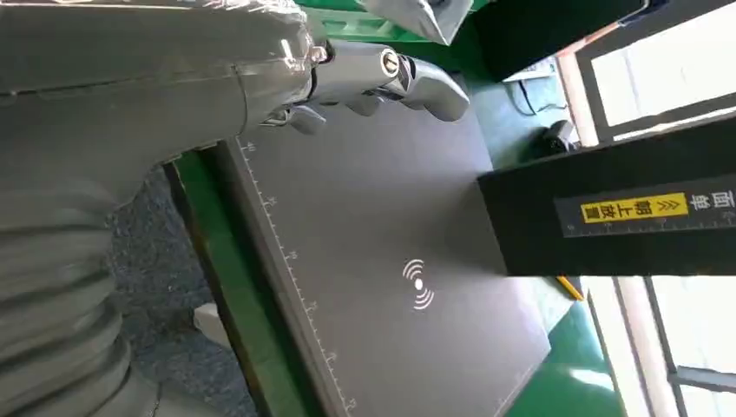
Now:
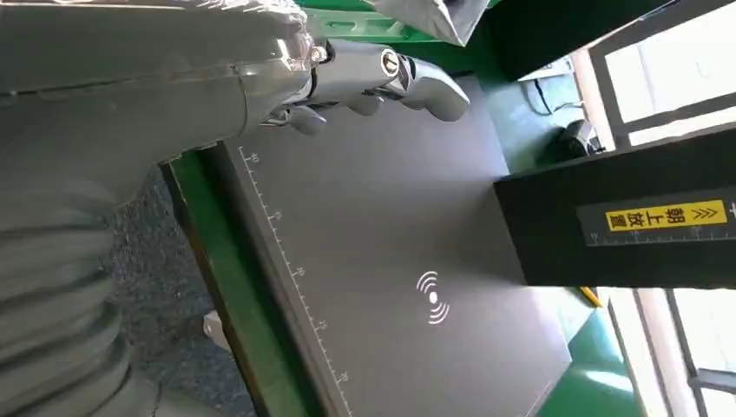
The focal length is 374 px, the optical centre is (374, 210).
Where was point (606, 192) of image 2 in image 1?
[581, 186]
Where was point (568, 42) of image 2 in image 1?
[550, 43]
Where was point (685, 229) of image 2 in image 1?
[651, 220]
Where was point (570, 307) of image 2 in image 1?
[550, 299]
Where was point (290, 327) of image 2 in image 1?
[283, 308]
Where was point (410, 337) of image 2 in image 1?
[396, 321]
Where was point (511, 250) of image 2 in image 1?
[494, 242]
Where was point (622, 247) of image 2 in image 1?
[597, 237]
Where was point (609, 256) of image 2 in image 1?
[584, 247]
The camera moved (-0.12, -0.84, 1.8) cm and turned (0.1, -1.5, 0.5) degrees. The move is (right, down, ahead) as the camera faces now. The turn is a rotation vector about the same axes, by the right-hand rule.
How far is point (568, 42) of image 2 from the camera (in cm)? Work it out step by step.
Match in image 1: (550, 43)
Lens distortion: small
With the camera's turn undone = (550, 43) rotated by (-0.1, 1.5, -0.5) degrees = (560, 40)
Parallax in x = 560 − 568 = -8 px, too small to triangulate
Estimated depth ≈ 46.3 cm
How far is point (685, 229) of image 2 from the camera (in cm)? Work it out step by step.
Match in image 1: (651, 220)
Lens distortion: small
With the camera's turn undone = (651, 220) rotated by (-0.1, 1.5, -0.5) degrees = (667, 218)
Parallax in x = 667 − 685 = -18 px
Pixels from centre = 667 − 374 = 293 px
Depth = (focal length × move right − pixels from centre × move ahead) ÷ parallax = (374 × (-0.12) − 293 × 1.8) ÷ (-18) = (-44.88 − 527.4) ÷ (-18) = -572.28 ÷ (-18) = 31.8 cm
